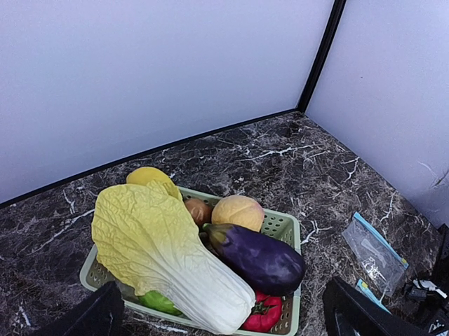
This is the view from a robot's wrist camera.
Left of the end effector or right of it, where's the eggplant seen at column 264, row 260?
a. left b. right
b
What is the projected distance from the fingertips to the eggplant seen at column 264, row 260 along the approach direction?
a. 23 cm b. 5 cm c. 14 cm d. 8 cm
c
